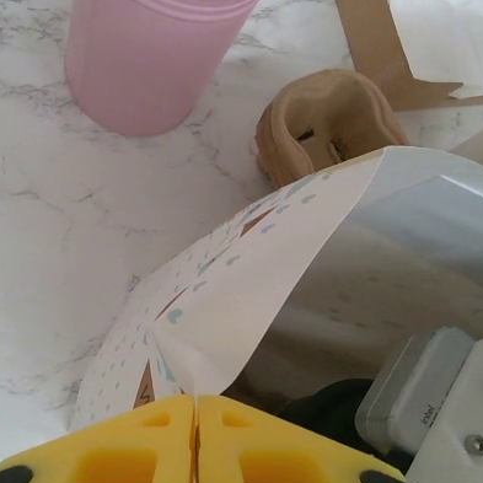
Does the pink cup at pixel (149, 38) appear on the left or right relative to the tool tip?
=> left
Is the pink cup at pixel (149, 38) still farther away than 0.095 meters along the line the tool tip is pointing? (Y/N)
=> Y
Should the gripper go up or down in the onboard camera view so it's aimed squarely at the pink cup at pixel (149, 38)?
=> up
